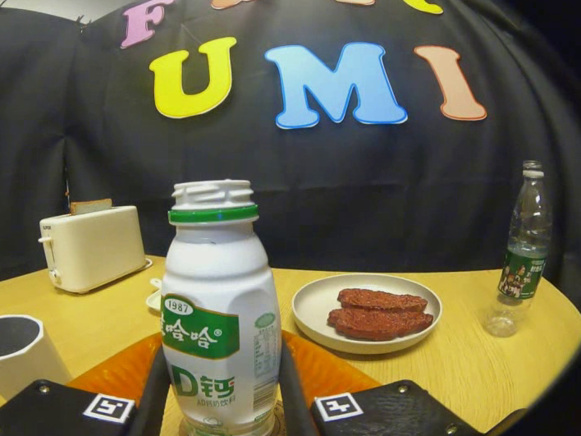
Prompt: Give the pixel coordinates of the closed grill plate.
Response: I don't see the closed grill plate anywhere in the frame.

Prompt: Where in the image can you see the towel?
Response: No towel in view, so I can't say.

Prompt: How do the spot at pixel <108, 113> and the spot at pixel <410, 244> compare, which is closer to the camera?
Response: the spot at pixel <410, 244>

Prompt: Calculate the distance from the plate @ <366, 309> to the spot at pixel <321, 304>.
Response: 7.6 cm

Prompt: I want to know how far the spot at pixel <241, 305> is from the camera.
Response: 9.5 cm

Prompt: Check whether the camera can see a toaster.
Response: yes

